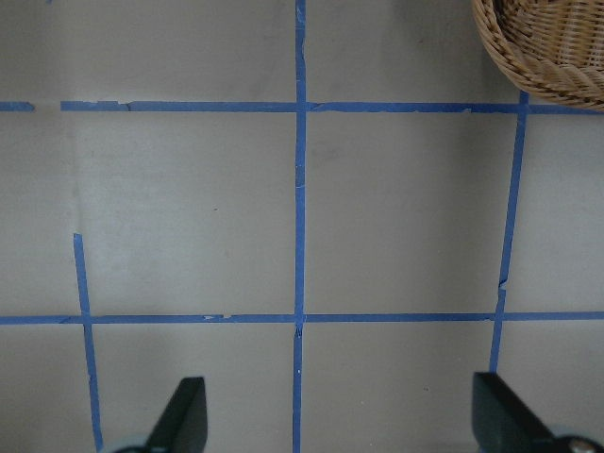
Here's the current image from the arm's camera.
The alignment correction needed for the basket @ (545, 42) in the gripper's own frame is 23.1cm right and 21.0cm up.
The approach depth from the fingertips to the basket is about 30.6cm.
